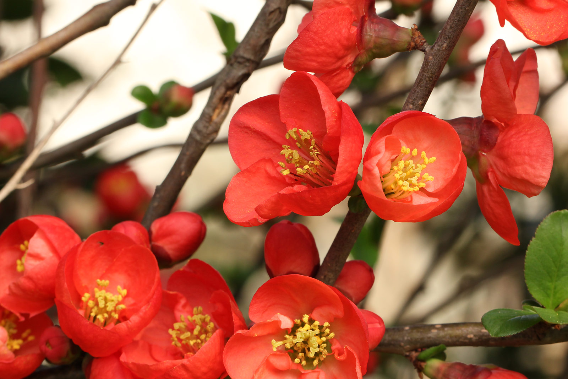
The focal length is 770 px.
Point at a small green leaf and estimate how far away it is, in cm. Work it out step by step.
Location: (508, 321)
Edges: (482, 323), (540, 318)
Size in the image = sqrt((540 - 482)^2 + (323 - 318)^2) = 58 px
Physical size: about 1.2 cm
Depth = focal length * physical size / size in the image = 770 * 1.2 / 58 = 15.9 cm
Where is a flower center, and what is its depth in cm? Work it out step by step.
Location: (306, 342)
Edges: (273, 350), (334, 333)
Size in the image = sqrt((334 - 273)^2 + (350 - 333)^2) = 63 px
Physical size: about 1.3 cm
Depth = focal length * physical size / size in the image = 770 * 1.3 / 63 = 15.9 cm
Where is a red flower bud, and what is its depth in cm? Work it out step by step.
Location: (290, 250)
Edges: (269, 229), (315, 274)
Size in the image = sqrt((315 - 269)^2 + (274 - 229)^2) = 64 px
Physical size: about 1.4 cm
Depth = focal length * physical size / size in the image = 770 * 1.4 / 64 = 16.8 cm
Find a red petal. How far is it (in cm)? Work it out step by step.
Location: (497, 208)
Edges: (487, 171), (513, 244)
Size in the image = sqrt((513 - 487)^2 + (244 - 171)^2) = 77 px
Physical size: about 1.6 cm
Depth = focal length * physical size / size in the image = 770 * 1.6 / 77 = 16.0 cm
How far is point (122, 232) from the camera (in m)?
0.18
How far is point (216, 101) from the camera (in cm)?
19.5
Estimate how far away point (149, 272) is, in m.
0.17
